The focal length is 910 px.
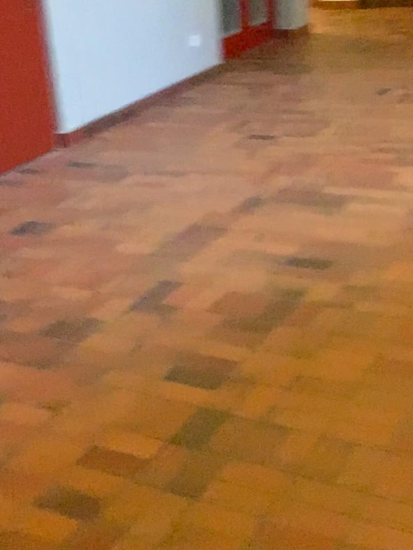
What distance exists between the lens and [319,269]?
12.3 feet

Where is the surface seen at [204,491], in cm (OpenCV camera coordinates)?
(0, 59, 247)

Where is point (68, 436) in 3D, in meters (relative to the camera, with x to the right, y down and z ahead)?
(-0.42, 0.49, 2.75)

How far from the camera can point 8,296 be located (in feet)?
12.1

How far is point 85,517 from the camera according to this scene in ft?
7.85

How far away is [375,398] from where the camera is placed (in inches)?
112

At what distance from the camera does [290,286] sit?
361 centimetres

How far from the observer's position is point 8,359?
10.5 ft

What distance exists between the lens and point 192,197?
4647mm

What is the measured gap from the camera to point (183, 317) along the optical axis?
11.3 feet

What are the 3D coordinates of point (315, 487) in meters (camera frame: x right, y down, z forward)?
(0.30, 0.58, 2.46)

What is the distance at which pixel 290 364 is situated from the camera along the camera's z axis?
3068 mm
